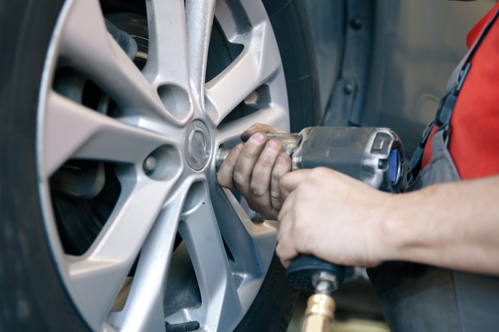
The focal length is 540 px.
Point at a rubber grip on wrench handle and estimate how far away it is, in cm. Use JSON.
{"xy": [311, 269], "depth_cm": 49.8}
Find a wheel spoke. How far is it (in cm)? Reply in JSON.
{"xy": [116, 245], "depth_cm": 53.8}
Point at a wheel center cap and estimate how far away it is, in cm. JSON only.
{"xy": [197, 145], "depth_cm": 65.5}
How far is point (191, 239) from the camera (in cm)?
65.3
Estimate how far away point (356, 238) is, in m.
0.488
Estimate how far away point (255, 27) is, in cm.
78.9
